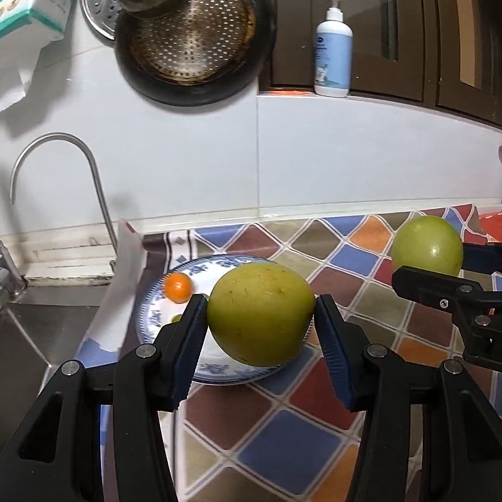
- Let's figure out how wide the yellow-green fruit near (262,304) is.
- Around 4.1 centimeters
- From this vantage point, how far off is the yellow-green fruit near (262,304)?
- Around 9.5 centimeters
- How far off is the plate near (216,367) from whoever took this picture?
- Around 24.9 centimeters
